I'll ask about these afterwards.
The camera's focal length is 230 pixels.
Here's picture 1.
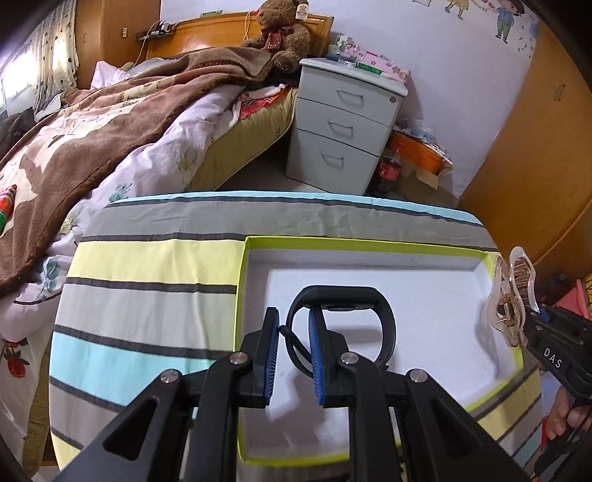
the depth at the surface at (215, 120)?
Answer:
19.9 in.
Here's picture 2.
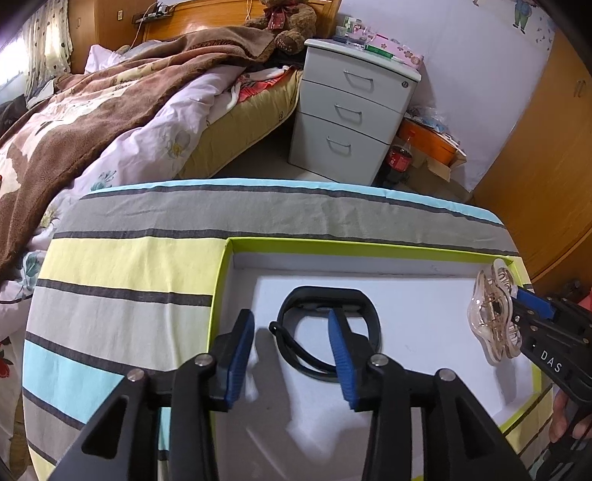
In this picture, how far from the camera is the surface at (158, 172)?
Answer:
13.7 in.
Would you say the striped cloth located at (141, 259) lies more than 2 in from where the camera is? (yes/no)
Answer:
Yes.
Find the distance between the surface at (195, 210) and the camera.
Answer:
6.9 in.
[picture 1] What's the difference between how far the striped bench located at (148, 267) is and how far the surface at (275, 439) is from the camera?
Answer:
2.2 in.
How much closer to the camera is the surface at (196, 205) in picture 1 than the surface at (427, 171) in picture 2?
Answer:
29.1 in.
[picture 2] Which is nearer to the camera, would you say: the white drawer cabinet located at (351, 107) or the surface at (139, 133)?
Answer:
The surface at (139, 133).
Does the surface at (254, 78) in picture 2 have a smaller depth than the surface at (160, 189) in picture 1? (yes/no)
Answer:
No.
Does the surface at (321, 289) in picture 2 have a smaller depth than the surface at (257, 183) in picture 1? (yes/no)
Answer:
Yes.
